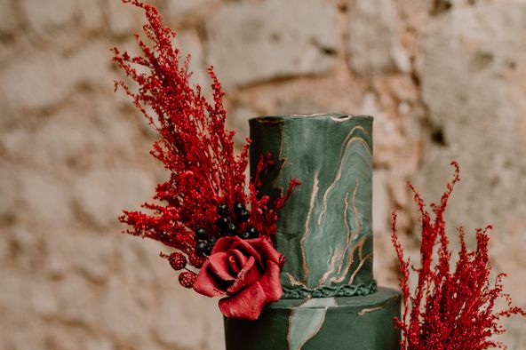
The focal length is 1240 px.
1. How far into the scene is the two-tier cake at <315, 306>, counting from the camera, in centimetres? Answer in JSON.
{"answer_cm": 103.2}
2. How far into the scene is the dried red branch at <445, 322>, counting from the camera, in centimetres? Answer in JSON.
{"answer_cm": 104.1}
3. How far into the scene is the cake top tier at <321, 201>, counting from the camera, in centimetres? Answer in JSON.
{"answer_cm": 105.8}
4. What is the longest measurement of the cake top tier at <321, 201>, in centimetres? Answer in JSON.
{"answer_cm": 15.5}
5. Can you estimate how wide the cake top tier at <321, 201> actually is, in centimetres? Answer in JSON.
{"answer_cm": 8.9}
